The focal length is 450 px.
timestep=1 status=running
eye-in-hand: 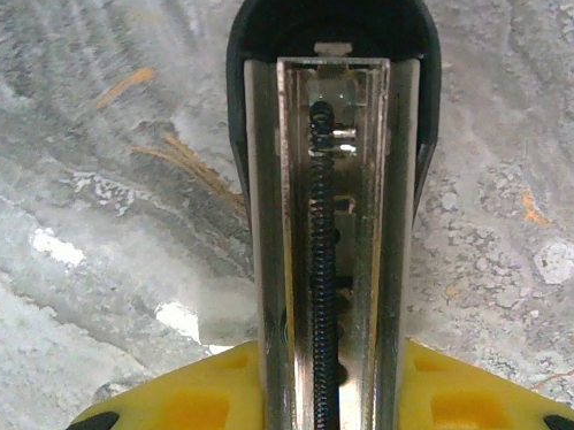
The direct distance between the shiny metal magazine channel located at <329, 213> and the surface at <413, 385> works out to 3.2 centimeters.
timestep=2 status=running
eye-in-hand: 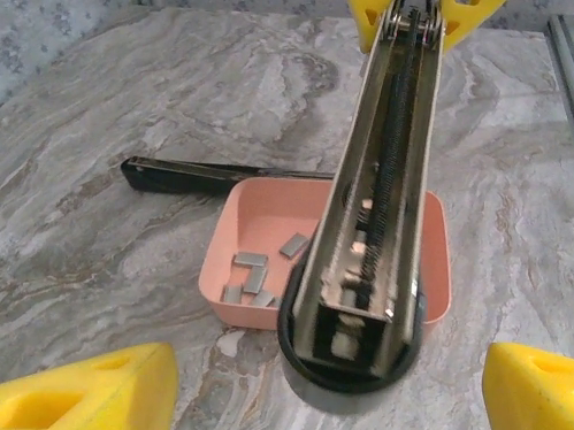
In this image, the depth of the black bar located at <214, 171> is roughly 44.6 centimeters.
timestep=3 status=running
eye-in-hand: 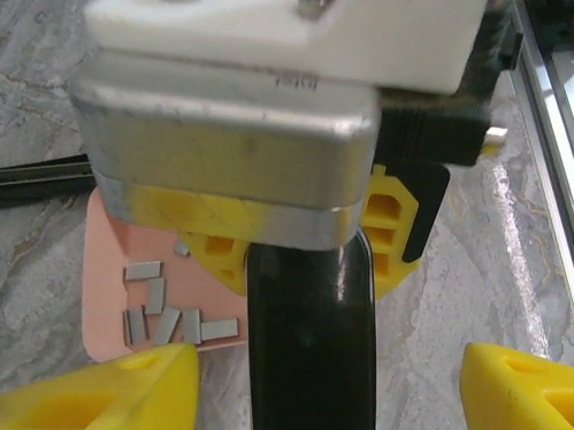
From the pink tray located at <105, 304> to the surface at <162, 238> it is 6.2 centimeters.
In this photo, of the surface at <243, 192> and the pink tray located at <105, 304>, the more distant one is the pink tray located at <105, 304>.
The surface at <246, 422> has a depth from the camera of 30.1 centimeters.
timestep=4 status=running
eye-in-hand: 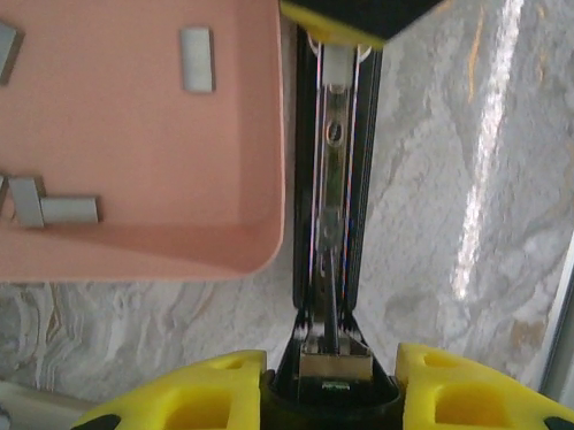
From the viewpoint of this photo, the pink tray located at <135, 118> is 20.6 centimeters away.
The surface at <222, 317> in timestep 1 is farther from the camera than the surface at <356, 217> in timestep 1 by 3.6 centimeters.
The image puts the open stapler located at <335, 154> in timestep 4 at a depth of 19.1 centimeters.
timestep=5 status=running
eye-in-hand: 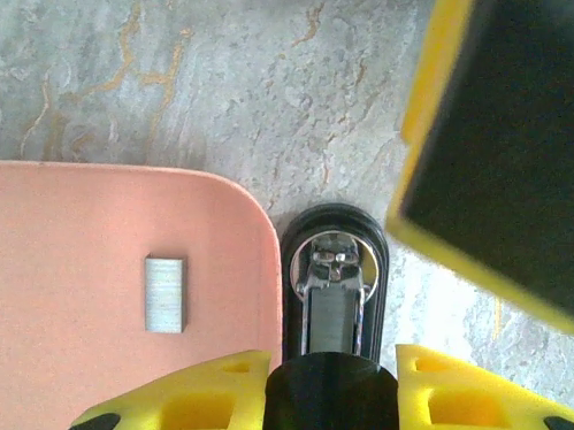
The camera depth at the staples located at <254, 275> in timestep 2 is 37.9 centimeters.
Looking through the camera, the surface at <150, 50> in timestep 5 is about 14.3 centimeters away.
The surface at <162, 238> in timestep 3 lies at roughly 35.5 centimeters from the camera.
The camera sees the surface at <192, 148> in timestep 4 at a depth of 20.9 centimeters.
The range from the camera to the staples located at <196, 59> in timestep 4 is 19.3 centimeters.
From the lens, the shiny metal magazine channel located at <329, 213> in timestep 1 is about 6.3 centimeters away.
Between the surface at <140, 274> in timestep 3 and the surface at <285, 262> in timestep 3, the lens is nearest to the surface at <285, 262> in timestep 3.
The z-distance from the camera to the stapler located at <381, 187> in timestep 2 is 10.4 centimeters.
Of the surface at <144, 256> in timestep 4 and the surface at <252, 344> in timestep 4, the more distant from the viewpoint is the surface at <252, 344> in timestep 4.
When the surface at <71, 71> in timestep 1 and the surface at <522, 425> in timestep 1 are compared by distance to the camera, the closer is the surface at <522, 425> in timestep 1.
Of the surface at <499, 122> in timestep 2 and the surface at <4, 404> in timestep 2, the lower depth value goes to the surface at <4, 404> in timestep 2.
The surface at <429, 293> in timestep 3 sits 30.8 centimeters from the camera.
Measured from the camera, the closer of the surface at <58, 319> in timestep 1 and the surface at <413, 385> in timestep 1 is the surface at <413, 385> in timestep 1.
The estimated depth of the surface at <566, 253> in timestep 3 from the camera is 30.1 centimeters.
